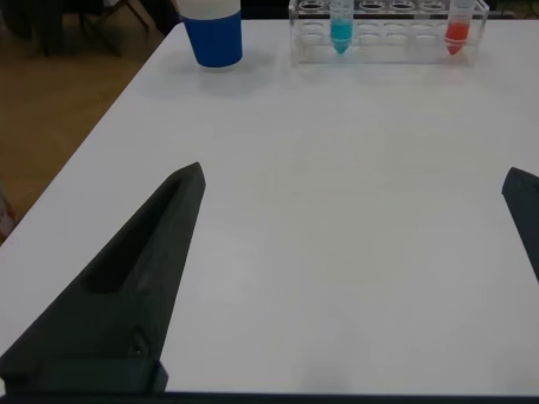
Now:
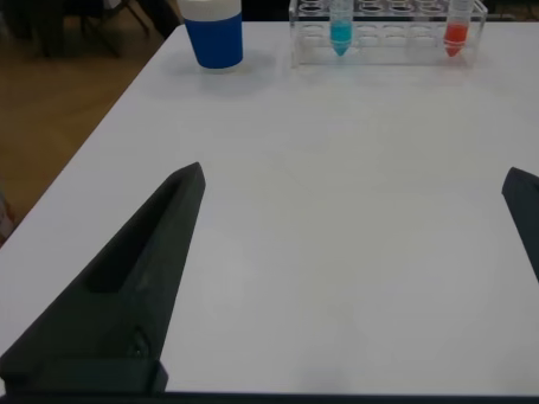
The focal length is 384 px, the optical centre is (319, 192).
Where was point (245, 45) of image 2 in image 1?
[245, 44]
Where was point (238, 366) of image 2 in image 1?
[238, 367]
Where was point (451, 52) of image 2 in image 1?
[453, 50]
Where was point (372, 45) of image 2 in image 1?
[373, 43]
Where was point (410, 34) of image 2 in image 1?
[411, 33]
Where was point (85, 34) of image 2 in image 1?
[85, 32]
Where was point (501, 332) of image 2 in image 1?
[503, 333]
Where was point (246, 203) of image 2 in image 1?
[246, 202]
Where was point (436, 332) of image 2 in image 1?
[437, 333]
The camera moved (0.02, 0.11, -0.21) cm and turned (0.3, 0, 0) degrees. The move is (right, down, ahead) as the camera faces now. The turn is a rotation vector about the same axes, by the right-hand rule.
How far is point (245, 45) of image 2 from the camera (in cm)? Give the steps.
Same point in image 1: (245, 44)
Lens distortion: small
With the camera's turn undone = (245, 44) rotated by (-0.3, 0, 0) degrees = (245, 46)
Shift in y = 46 - 45 = 1 px, too small to triangulate
Depth by eye ~ 55.0 cm
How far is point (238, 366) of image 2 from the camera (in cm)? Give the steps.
Same point in image 1: (238, 367)
Lens distortion: small
With the camera's turn undone = (238, 367) rotated by (-0.3, 0, 0) degrees = (238, 369)
Shift in y = 369 - 366 = 3 px, too small to triangulate
Depth by eye ~ 22.2 cm
